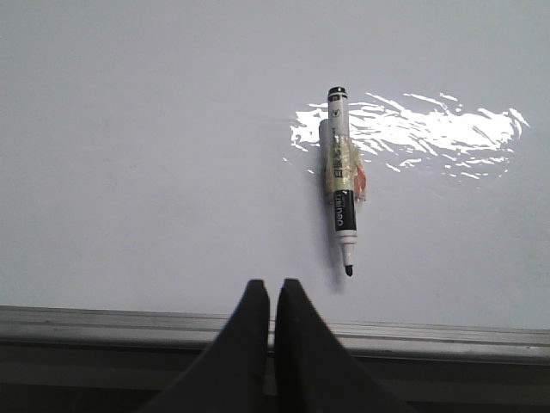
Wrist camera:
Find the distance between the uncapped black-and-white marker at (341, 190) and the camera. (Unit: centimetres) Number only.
28.9

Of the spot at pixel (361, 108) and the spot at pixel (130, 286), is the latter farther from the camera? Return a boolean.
false

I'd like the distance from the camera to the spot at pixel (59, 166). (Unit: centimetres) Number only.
31.1

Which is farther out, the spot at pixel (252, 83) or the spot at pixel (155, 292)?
spot at pixel (252, 83)

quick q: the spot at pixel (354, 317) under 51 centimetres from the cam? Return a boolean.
true

